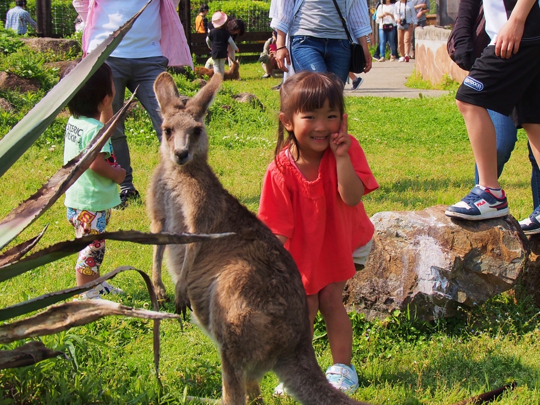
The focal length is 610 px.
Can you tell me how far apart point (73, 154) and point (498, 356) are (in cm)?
283

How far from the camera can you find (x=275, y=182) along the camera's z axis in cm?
328

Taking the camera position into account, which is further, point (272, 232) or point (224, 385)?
point (272, 232)

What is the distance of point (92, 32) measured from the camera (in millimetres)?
5391

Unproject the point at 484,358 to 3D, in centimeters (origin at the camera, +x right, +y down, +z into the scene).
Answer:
(122, 89, 346)

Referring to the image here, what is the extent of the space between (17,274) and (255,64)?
1751 cm

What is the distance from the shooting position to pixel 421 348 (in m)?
3.69

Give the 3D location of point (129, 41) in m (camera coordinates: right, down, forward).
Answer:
(-1.25, -1.43, 5.43)

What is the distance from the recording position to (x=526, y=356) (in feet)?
11.5

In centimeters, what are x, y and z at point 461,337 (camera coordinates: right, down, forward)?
(120, 85, 379)

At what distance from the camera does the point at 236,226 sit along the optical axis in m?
3.08

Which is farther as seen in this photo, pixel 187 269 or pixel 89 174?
pixel 89 174

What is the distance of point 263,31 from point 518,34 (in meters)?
19.1

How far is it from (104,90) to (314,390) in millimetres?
2302

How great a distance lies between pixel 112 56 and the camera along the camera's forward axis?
536 cm

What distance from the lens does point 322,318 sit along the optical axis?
3.82m

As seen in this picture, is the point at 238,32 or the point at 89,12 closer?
the point at 89,12

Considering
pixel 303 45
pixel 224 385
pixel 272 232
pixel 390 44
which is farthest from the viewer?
pixel 390 44

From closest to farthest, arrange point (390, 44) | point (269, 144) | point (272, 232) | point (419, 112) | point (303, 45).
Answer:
point (272, 232), point (303, 45), point (269, 144), point (419, 112), point (390, 44)

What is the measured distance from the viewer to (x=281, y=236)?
10.8 ft

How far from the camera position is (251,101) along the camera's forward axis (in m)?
9.74

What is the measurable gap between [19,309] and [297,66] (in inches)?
148

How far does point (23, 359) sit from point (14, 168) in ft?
17.2
